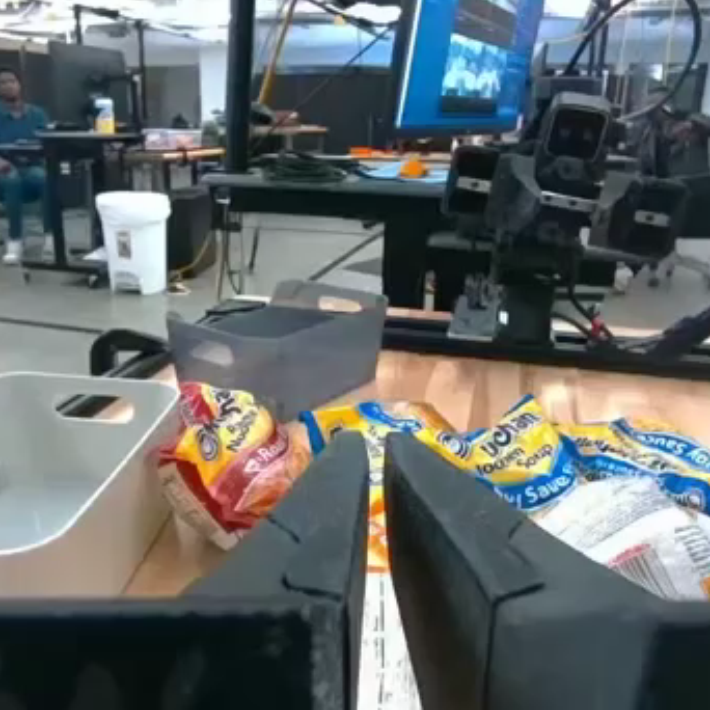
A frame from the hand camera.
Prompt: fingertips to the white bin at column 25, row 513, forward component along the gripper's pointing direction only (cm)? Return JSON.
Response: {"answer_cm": 28.5}

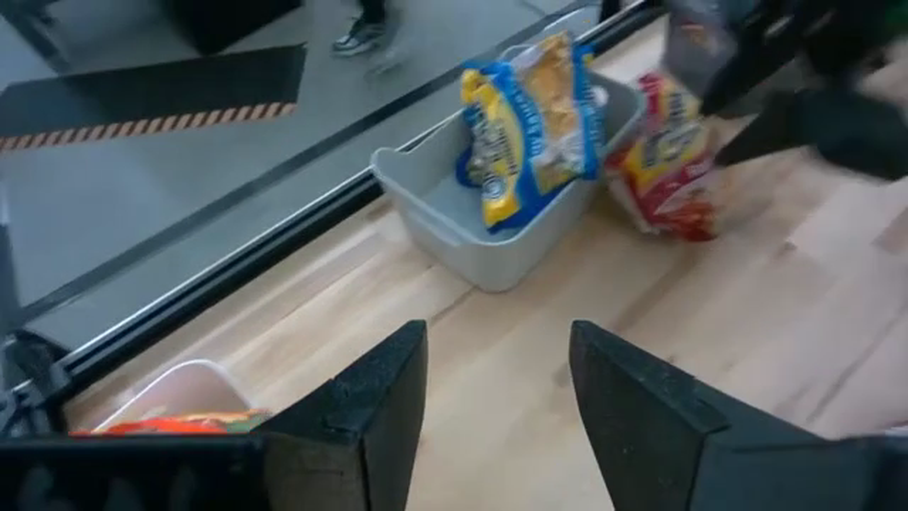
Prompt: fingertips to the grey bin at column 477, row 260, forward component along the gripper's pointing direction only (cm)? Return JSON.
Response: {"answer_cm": 22.1}

